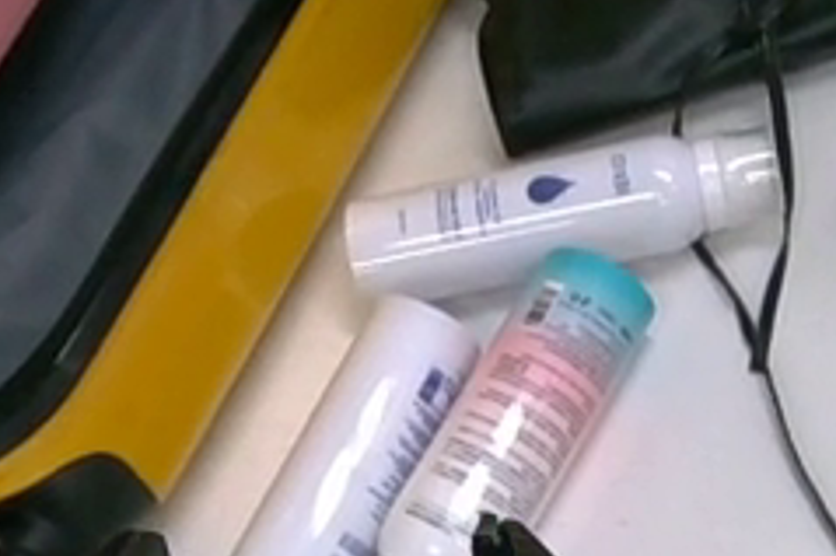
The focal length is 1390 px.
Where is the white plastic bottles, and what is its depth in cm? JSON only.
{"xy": [540, 211], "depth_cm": 49.8}
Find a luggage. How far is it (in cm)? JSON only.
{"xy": [281, 159], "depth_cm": 50.6}
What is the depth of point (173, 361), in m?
0.478
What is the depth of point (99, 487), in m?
0.469
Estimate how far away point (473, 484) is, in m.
0.453
